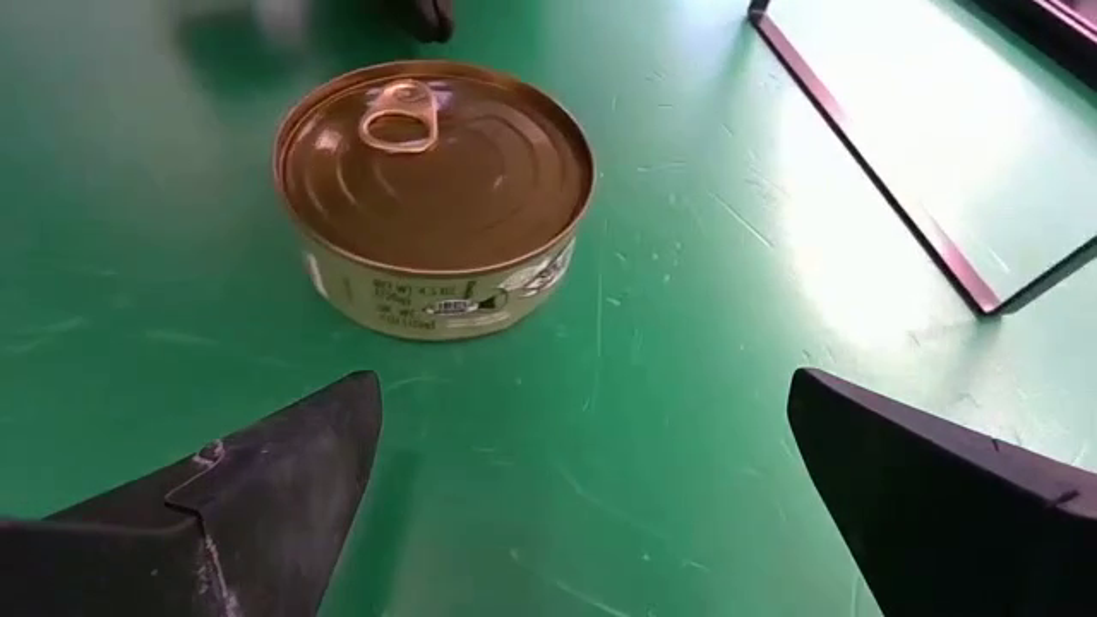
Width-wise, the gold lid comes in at 8.7 cm.
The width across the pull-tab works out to 2.0 cm.
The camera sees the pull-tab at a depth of 16.7 cm.
